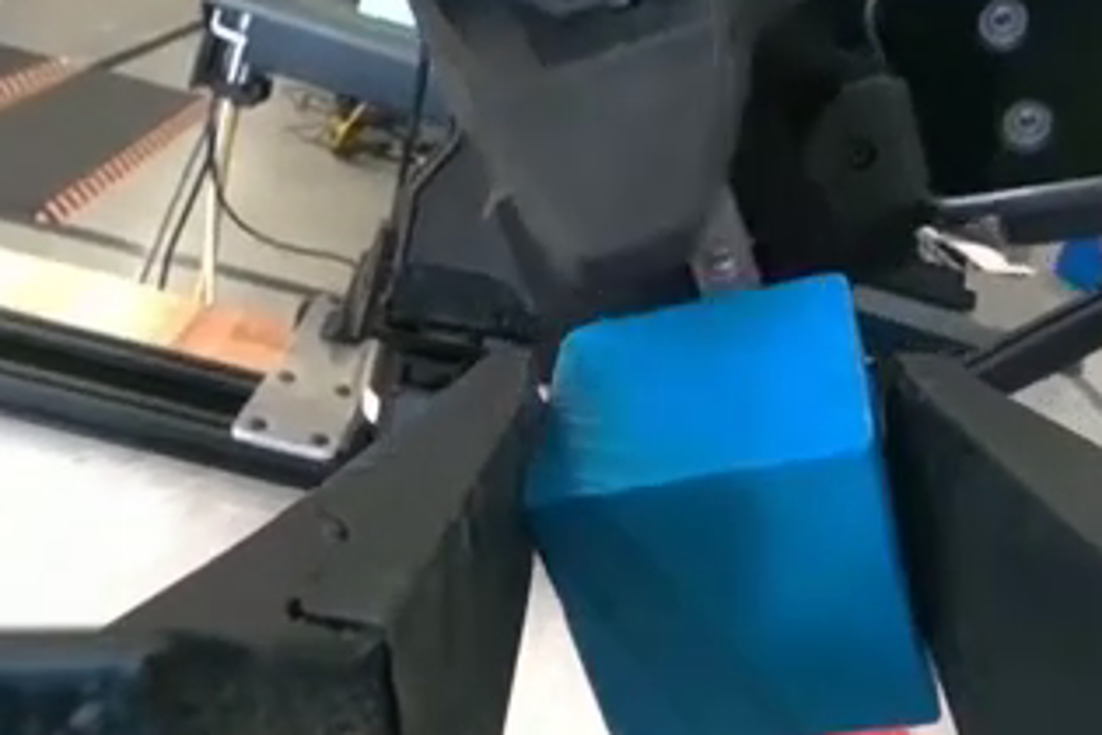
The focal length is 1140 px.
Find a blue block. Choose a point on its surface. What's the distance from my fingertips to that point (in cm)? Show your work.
Where the fingertips would meet: at (717, 401), depth: about 11.0 cm
Blue block: at (708, 477), depth: about 9.0 cm
Forward = object depth - fingertip depth = 9.0 - 11.0 = -2.0 cm
Right of the fingertips: about -0.2 cm
Down from the fingertips: about 0.3 cm
Total distance = sqrt(forward^2 + right^2 + down^2) = sqrt((-2.0)^2 + (-0.2)^2 + 0.3^2) = 2.0 cm
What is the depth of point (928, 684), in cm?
9.5
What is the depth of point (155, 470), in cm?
52.2
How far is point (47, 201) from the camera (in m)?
2.788
